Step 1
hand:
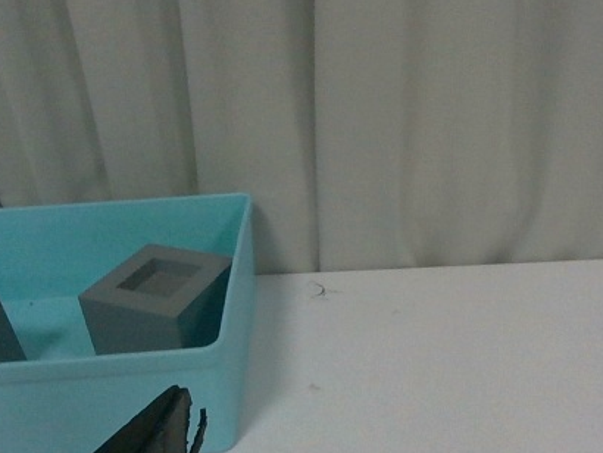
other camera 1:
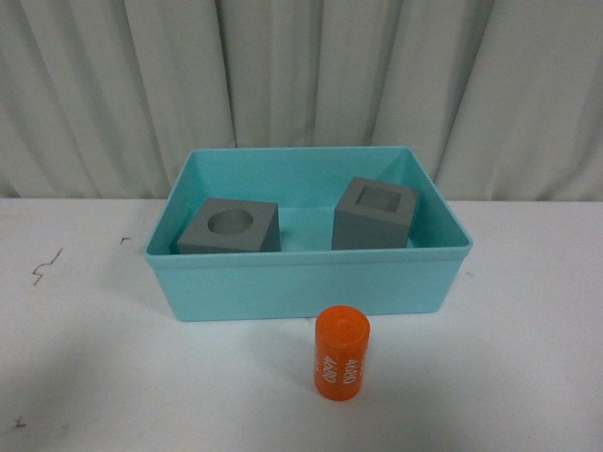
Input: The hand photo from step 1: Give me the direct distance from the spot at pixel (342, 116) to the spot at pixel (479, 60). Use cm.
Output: 13.1 cm.
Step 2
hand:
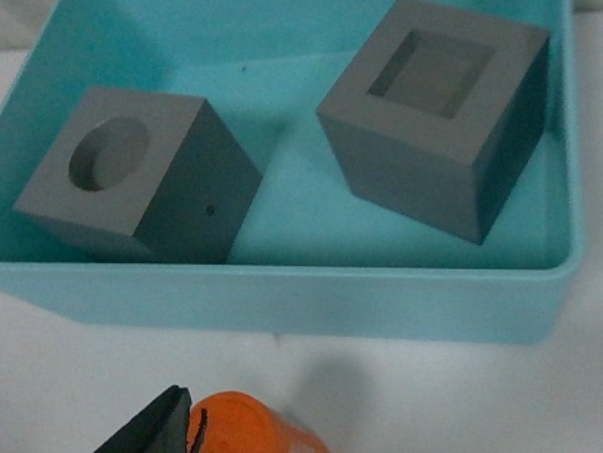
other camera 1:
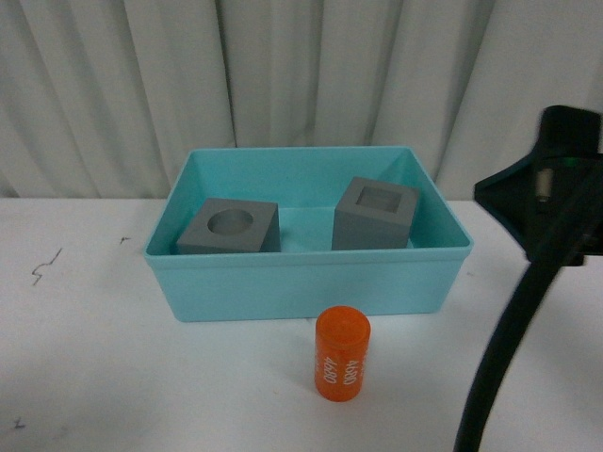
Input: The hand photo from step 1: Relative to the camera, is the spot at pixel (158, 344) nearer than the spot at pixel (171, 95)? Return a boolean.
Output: True
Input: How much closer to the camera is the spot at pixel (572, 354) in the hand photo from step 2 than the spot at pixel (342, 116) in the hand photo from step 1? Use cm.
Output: 24.0 cm.
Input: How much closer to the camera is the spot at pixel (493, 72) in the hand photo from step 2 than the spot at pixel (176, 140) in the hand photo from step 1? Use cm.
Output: 27.7 cm.
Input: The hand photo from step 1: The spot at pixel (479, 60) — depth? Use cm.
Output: 51.1 cm.
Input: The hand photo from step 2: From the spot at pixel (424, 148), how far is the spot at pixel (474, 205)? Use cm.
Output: 4.2 cm.
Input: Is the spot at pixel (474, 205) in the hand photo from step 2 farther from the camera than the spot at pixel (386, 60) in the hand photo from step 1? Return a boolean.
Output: False
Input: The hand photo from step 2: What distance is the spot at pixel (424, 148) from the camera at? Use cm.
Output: 27.2 cm.
